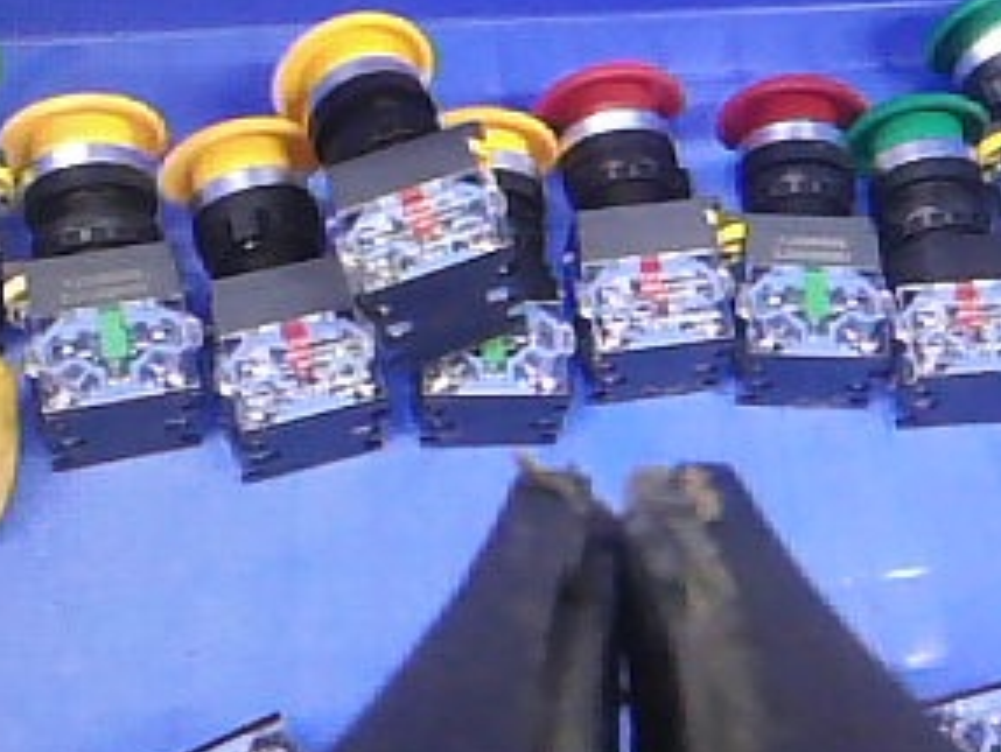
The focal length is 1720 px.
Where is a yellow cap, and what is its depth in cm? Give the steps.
Pixel: (344, 40)
Edges: (275, 87), (426, 31)
Apparent size = √((426 − 275)² + (87 − 31)²) = 161 px
Actual size ≈ 3.7 cm
Distance from the camera = focal length × actual size ÷ apparent size = 1720 × 3.7 ÷ 161 = 39.5 cm
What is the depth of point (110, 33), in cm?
44.4
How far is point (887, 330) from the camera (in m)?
0.396
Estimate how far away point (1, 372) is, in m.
0.359
